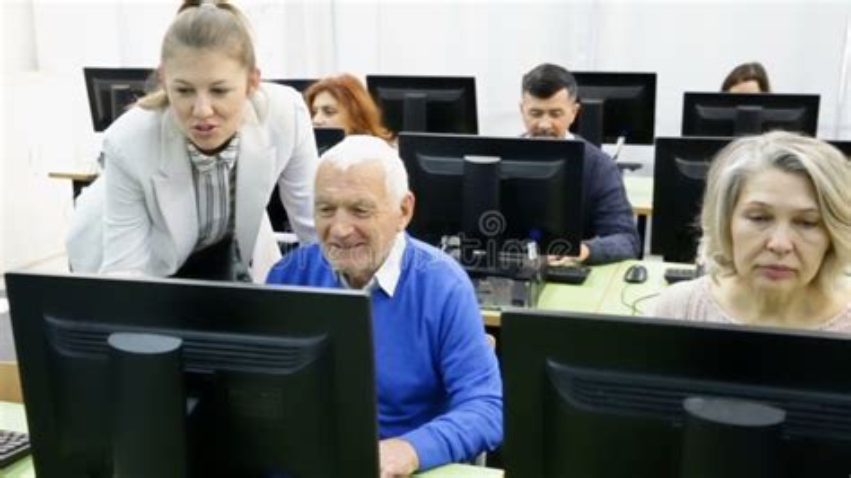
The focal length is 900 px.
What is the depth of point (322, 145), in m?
2.910
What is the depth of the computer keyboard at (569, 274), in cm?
278.5
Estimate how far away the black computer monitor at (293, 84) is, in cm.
466.4
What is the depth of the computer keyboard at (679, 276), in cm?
273.2
